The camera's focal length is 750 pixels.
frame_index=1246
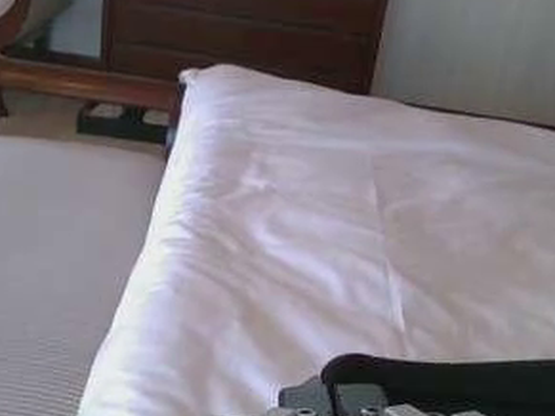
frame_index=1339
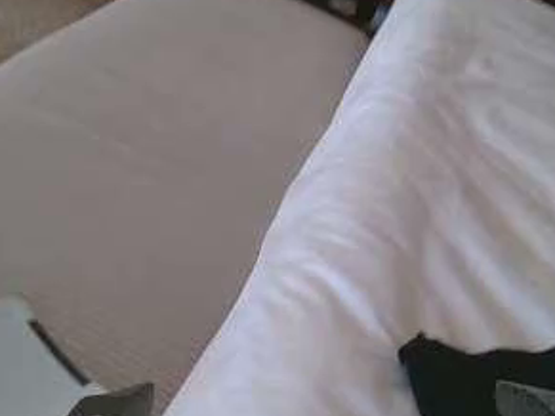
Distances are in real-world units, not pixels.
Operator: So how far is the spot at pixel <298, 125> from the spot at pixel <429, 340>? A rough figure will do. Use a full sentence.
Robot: Measured point to point, the spot at pixel <298, 125> and the spot at pixel <429, 340> are 670 millimeters apart.
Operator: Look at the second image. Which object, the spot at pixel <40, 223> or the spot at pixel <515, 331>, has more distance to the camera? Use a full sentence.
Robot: Between the spot at pixel <40, 223> and the spot at pixel <515, 331>, the object deeper in the scene is the spot at pixel <40, 223>.
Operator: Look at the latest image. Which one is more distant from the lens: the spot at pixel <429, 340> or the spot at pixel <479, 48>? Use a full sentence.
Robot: Given the spot at pixel <429, 340> and the spot at pixel <479, 48>, the farther one from the lens is the spot at pixel <479, 48>.
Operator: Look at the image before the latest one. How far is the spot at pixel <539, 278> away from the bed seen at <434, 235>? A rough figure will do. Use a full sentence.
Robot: A string stretched from the spot at pixel <539, 278> to the bed seen at <434, 235> would measure 158 millimeters.
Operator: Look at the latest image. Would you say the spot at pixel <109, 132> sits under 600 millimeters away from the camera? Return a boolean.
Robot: false
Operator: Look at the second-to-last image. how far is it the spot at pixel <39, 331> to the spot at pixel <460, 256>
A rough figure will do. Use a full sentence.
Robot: The 3D distance between the spot at pixel <39, 331> and the spot at pixel <460, 256> comes to 598 millimeters.
